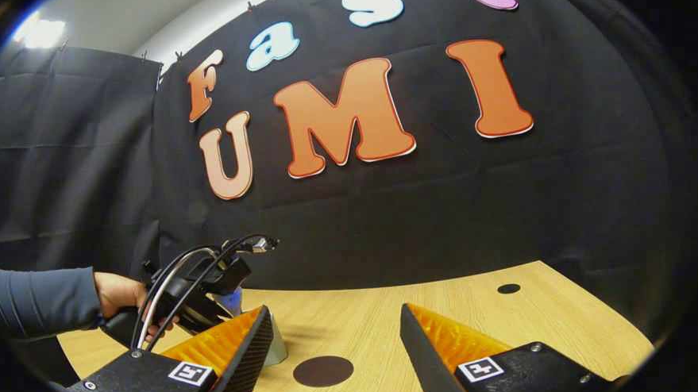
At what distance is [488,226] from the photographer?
53.2 centimetres

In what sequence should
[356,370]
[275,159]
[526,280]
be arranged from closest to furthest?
[356,370], [526,280], [275,159]

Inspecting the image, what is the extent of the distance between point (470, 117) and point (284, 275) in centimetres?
75.0

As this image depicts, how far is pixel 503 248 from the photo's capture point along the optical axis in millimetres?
523

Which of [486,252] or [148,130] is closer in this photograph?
[486,252]

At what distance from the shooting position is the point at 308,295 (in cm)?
70.6

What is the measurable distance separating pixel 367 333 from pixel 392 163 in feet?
1.420

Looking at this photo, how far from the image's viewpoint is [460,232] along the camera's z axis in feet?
1.841

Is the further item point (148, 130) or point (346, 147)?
point (148, 130)

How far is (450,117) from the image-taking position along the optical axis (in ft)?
1.740

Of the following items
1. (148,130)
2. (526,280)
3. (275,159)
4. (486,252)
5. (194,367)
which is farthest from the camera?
(148,130)

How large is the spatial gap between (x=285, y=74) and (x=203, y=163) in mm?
521

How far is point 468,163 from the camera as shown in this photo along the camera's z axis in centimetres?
53.1

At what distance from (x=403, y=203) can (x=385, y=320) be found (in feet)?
1.011

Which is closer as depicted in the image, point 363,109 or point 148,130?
point 363,109

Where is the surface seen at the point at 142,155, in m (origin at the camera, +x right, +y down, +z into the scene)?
(-0.977, -0.225, 0.907)

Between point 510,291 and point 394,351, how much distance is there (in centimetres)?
28.0

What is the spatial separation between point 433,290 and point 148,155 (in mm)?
1322

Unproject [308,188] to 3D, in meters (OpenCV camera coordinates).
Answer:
(-0.113, -0.024, 0.708)

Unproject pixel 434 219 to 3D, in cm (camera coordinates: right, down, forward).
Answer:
(20.5, 6.2, 58.3)

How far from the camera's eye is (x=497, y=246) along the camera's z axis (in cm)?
52.9

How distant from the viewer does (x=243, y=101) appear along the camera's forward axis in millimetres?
780

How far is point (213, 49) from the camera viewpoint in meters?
0.859
